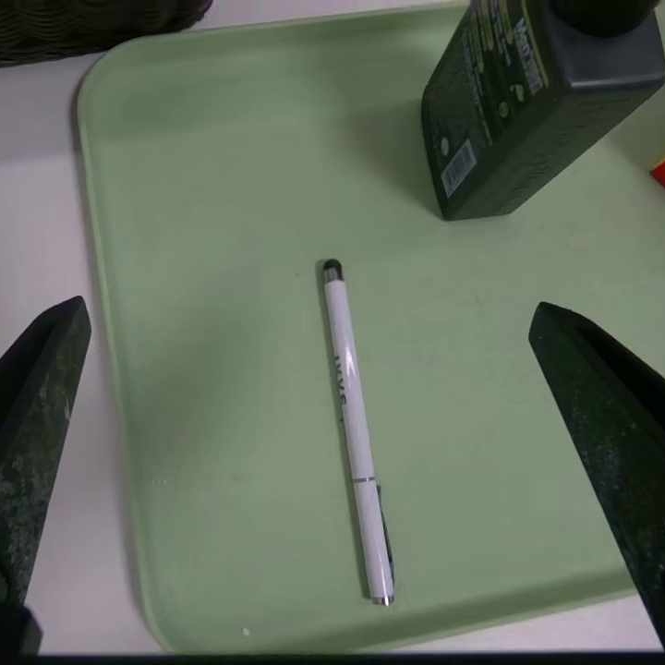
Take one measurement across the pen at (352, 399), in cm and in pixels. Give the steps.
Real size ≈ 14.0 cm
Edges: (331, 259), (385, 605)
Size in pixels = √((385 - 331)² + (605 - 259)²) = 350 px
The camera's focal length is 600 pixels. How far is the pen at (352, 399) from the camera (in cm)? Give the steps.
Distance from the camera = focal length × real size / size in pixels = 600 × 14.0 / 350 = 24.0 cm
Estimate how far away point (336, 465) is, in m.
0.243
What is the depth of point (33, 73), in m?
0.275
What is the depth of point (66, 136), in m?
0.269
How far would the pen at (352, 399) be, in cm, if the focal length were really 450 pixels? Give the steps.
Distance from the camera = focal length × real size / size in pixels = 450 × 14.0 / 350 = 18.0 cm
